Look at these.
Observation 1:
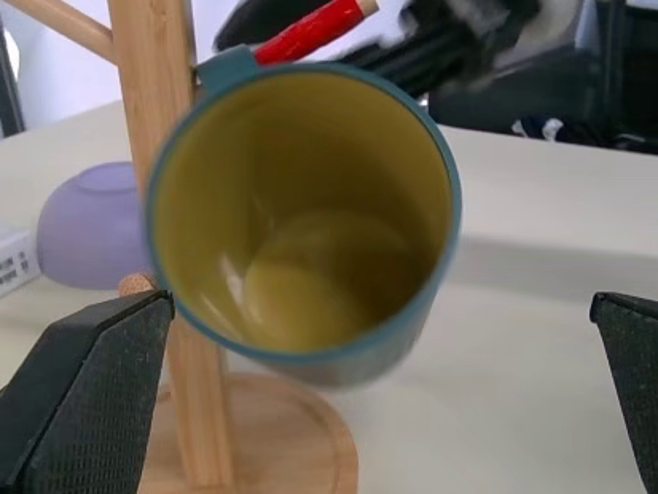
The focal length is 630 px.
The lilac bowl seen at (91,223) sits 17.3 inches from the camera.
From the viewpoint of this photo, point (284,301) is 8.1 inches away.
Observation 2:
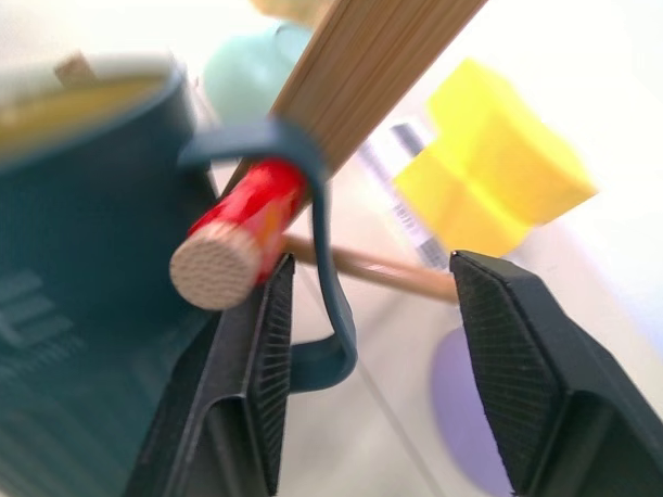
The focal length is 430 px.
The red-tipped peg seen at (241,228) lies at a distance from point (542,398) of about 1.9 inches.
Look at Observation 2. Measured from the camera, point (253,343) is 2.5 inches away.
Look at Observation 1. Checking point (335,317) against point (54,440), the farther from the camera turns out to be point (335,317).
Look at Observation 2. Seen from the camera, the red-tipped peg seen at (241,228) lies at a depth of 2.4 inches.
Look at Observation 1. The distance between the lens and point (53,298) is 16.8 inches.
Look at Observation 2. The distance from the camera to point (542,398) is 2.4 inches.
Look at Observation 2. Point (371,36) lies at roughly 3.3 inches from the camera.
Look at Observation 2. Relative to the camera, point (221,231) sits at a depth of 2.4 inches.
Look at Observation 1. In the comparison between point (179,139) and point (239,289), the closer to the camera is point (179,139).
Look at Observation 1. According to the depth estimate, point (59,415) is 2.5 inches from the camera.
